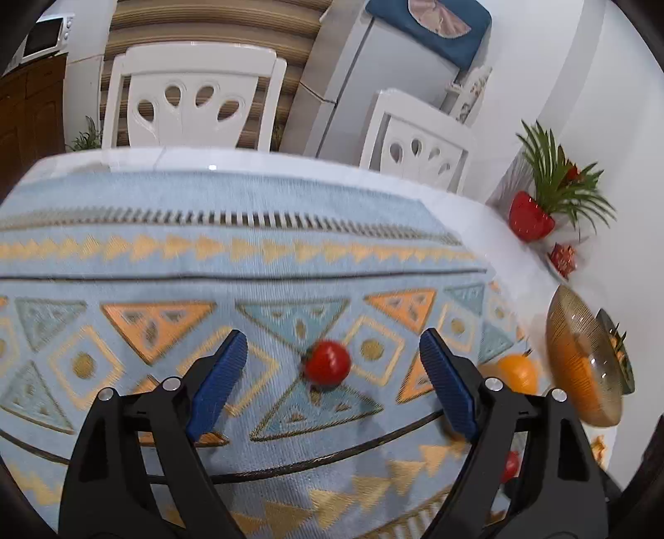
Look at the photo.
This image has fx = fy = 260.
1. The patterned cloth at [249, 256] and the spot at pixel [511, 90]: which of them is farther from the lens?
spot at pixel [511, 90]
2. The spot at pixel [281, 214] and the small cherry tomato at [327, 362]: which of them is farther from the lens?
spot at pixel [281, 214]
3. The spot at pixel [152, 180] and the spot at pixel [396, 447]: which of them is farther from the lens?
spot at pixel [152, 180]
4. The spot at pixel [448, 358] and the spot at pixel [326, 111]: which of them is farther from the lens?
spot at pixel [326, 111]
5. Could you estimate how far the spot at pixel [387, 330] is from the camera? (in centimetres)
19.4
